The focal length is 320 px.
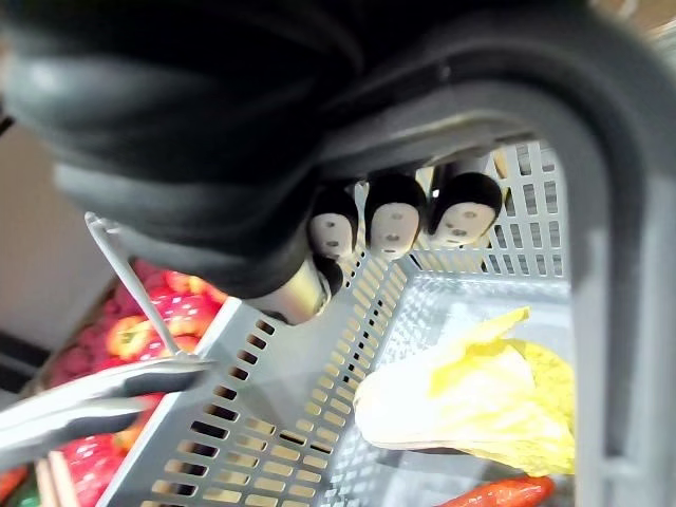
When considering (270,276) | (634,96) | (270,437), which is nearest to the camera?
(634,96)

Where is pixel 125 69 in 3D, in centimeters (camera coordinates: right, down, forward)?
(-2.8, -2.7, 4.4)

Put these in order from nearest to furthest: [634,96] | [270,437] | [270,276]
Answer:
[634,96]
[270,276]
[270,437]

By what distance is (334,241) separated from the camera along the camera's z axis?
0.303 ft

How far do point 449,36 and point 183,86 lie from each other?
0.132 ft

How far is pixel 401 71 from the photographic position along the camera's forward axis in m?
0.05

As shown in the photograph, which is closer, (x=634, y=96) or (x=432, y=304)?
(x=634, y=96)

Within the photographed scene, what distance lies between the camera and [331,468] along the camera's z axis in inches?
12.35

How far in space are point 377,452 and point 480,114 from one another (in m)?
0.32

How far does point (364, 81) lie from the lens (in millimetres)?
56

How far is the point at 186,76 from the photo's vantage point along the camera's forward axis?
0.05 metres

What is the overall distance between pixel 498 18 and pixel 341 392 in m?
0.32

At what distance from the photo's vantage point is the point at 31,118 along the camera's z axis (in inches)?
1.93

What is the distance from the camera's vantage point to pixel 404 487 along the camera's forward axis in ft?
0.91

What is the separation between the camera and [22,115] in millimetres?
50

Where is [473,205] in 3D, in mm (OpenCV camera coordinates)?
(39, -16, 87)

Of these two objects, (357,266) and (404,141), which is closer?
(404,141)

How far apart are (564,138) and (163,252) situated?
0.255ft

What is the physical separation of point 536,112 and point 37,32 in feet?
0.24

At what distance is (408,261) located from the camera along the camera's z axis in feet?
1.22

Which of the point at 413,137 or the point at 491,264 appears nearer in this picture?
the point at 413,137

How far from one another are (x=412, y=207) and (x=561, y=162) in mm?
38

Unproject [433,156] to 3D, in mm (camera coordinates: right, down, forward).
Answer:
(21, -22, 66)
